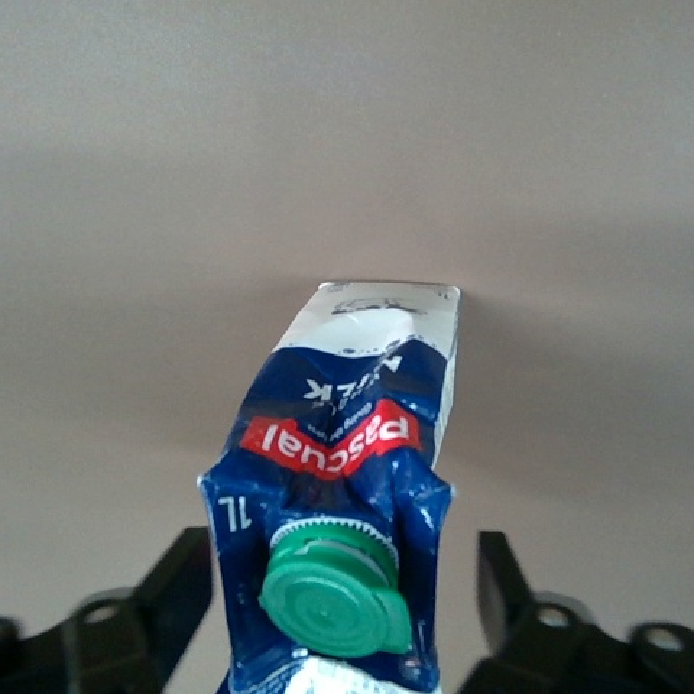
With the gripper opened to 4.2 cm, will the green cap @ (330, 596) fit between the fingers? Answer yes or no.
yes
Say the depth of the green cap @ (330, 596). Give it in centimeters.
Depth: 11.9 cm.
